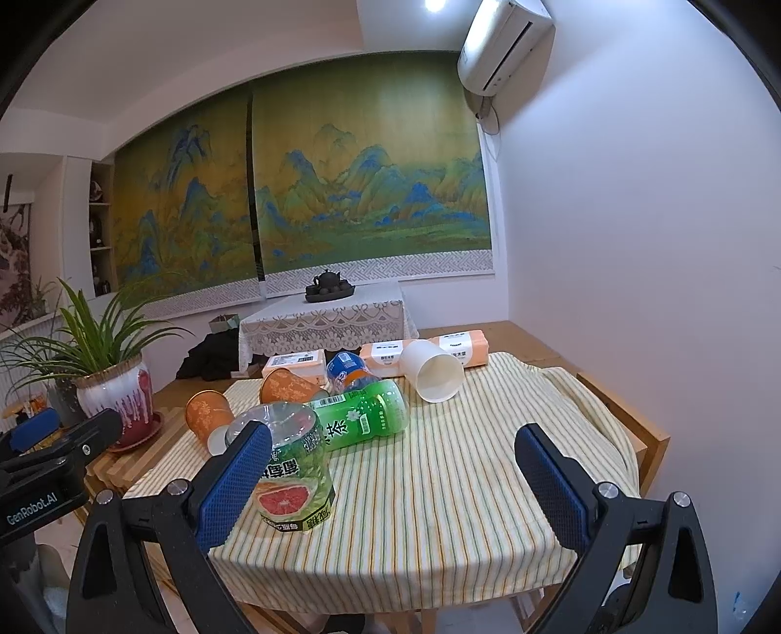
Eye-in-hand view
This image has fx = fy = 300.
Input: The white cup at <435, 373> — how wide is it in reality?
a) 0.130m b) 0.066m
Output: b
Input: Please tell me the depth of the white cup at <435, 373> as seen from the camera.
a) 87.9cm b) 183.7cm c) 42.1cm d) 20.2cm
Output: c
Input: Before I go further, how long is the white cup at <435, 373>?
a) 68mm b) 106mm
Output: b
